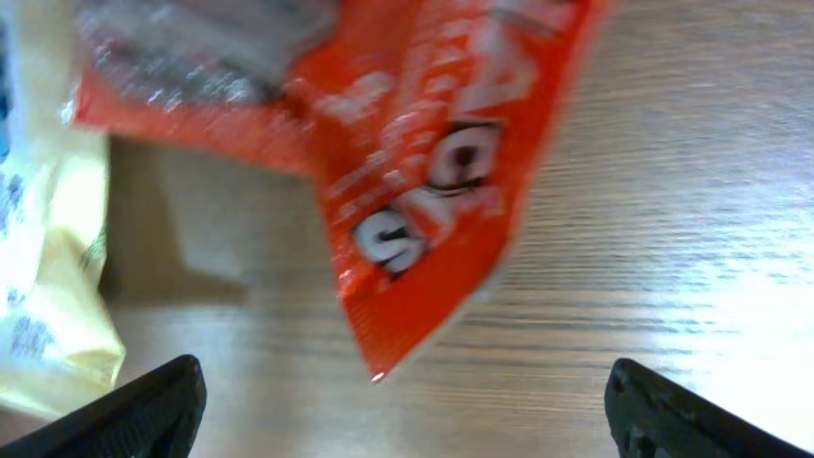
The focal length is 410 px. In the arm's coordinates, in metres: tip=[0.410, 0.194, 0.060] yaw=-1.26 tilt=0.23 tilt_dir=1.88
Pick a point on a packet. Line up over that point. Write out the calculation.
Packet: at (411, 115)
Going straight down, the gripper lands at: (416, 335)
Gap right in the image ≈ -0.005 m
Gap up in the image ≈ 0.054 m
Image right, in the arm's axes = (cos(yaw), sin(yaw)) = (cos(-1.26), sin(-1.26)) = (0.306, -0.952)
Image up, in the arm's axes = (-sin(yaw), cos(yaw)) = (0.952, 0.306)
Move = gap right × image right + gap up × image up = -0.005 × (0.306, -0.952) + 0.054 × (0.952, 0.306) = (0.050, 0.021) m
Target = tip + move = (0.410, 0.194) + (0.050, 0.021) = (0.460, 0.215) m
Distance to move = √(0.050² + 0.021²) = 0.054 m
Lined up before moving (within 0.02 m)? 0.054 ≥ 0.02, so no
